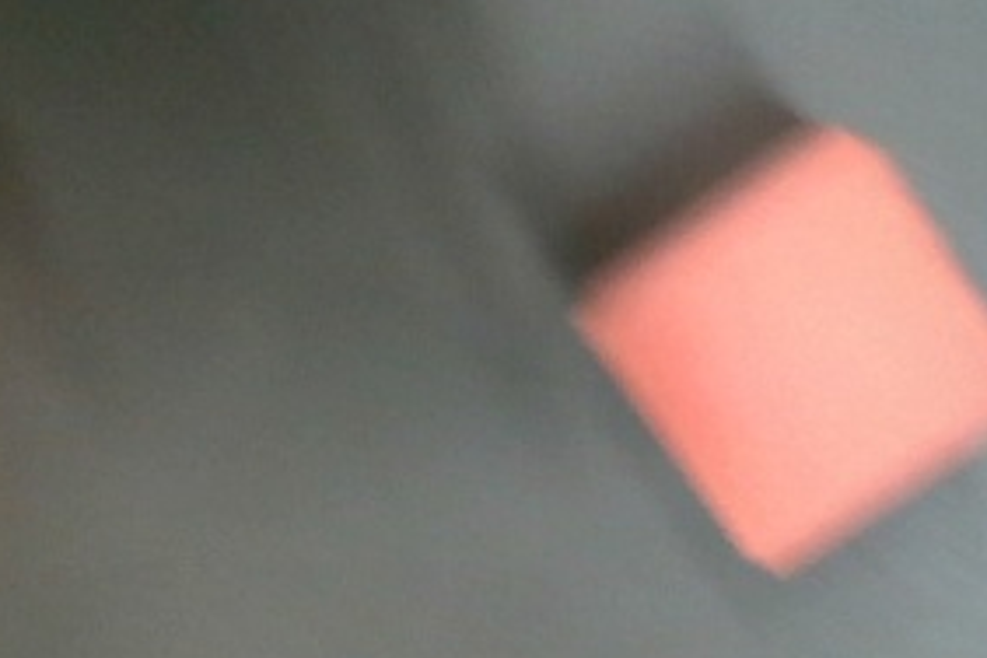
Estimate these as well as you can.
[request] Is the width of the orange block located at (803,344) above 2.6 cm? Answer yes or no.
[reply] Yes
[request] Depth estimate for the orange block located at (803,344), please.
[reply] 25.0 cm
